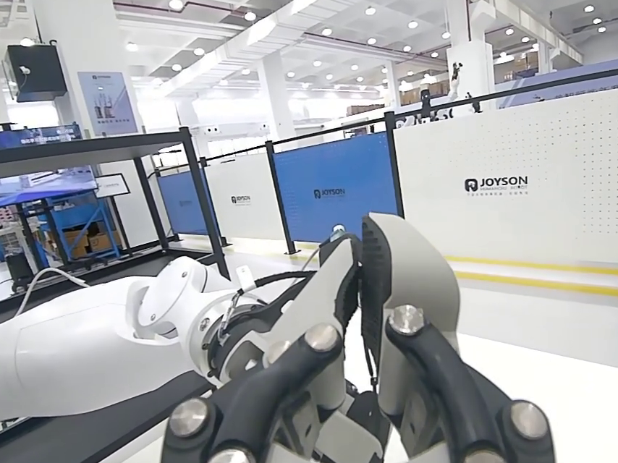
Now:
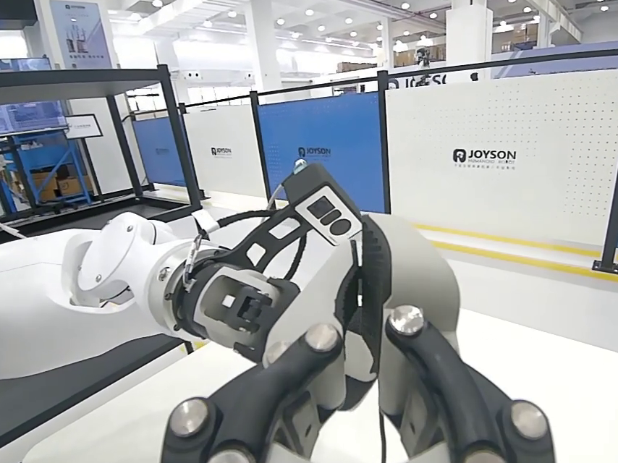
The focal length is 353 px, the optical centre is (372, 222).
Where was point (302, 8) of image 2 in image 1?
[310, 60]
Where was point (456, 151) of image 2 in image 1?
[467, 181]
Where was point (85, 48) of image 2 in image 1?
[111, 114]
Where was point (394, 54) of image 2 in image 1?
[400, 94]
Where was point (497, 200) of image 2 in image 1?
[514, 226]
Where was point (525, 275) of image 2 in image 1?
[552, 302]
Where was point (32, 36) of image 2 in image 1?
[62, 105]
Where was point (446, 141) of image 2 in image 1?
[457, 172]
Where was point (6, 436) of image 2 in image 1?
out of view
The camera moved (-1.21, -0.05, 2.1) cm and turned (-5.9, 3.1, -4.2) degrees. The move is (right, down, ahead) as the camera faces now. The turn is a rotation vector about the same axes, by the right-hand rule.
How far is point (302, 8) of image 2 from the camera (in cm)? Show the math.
Same point in image 1: (310, 60)
Lens distortion: too large to triangulate
Depth ≈ 574.3 cm
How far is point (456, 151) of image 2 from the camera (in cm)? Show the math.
Same point in image 1: (467, 181)
Lens distortion: small
With the camera's turn undone = (467, 181) rotated by (5.9, -3.1, 4.2) degrees = (452, 151)
Shift in x = 452 − 456 = -4 px, too small to triangulate
Depth ≈ 202.2 cm
